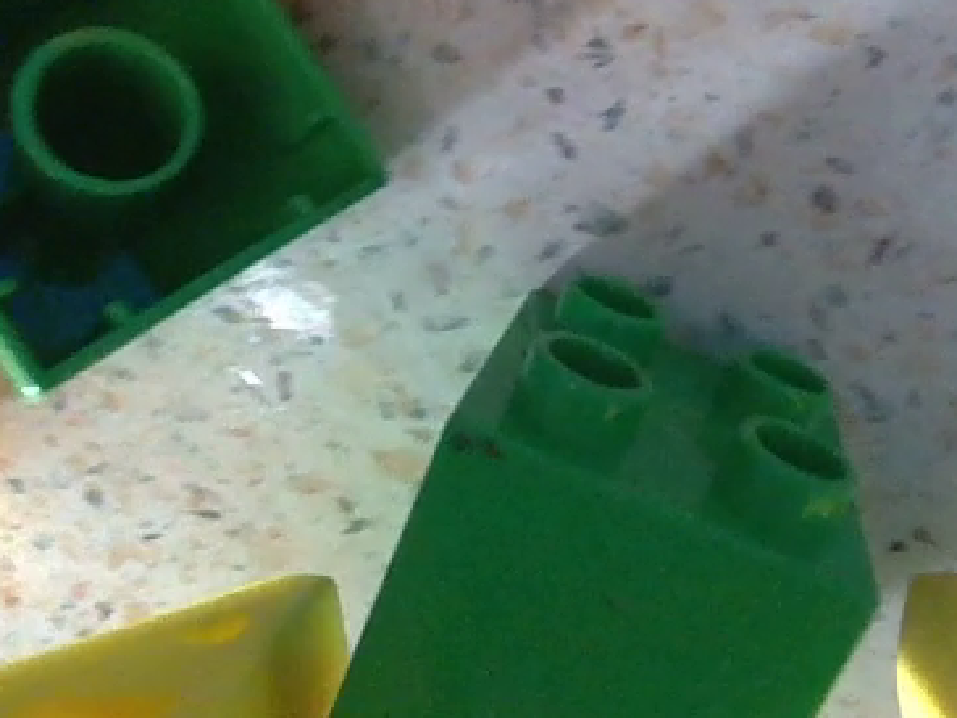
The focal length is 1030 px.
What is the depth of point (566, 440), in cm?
7.2
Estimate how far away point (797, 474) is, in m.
0.071
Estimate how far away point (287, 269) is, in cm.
10.0
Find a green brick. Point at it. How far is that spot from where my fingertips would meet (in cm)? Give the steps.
Where the fingertips would meet: pixel (621, 627), depth ≈ 9.3 cm
Green brick: pixel (629, 600), depth ≈ 7.2 cm
Forward = object depth - fingertip depth = 7.2 - 9.3 = -2.1 cm
Right of the fingertips ≈ 0.0 cm
Down from the fingertips ≈ -1.0 cm
Distance = √(forward² + right² + down²) = √((-2.1)² + 0.0² + (-1.0)²) = 2.3 cm
